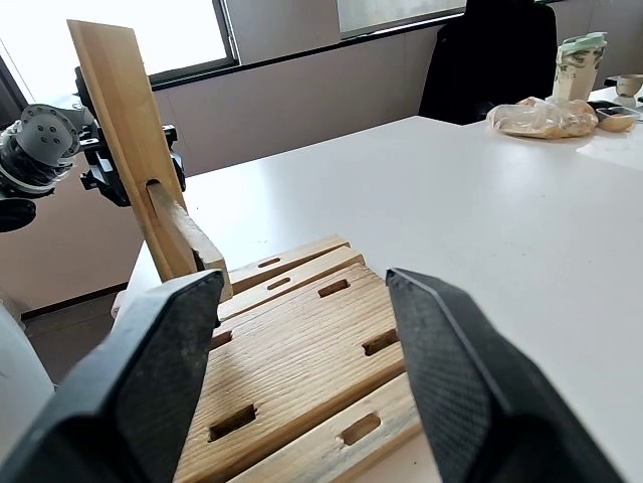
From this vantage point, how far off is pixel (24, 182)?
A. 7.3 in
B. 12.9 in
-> B
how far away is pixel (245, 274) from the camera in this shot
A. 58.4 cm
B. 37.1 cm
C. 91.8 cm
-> B
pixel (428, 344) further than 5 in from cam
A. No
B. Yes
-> A
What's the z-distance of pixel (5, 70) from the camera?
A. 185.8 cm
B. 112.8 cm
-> B
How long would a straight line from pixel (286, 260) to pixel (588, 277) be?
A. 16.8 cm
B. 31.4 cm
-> B
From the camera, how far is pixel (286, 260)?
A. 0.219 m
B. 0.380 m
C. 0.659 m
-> B
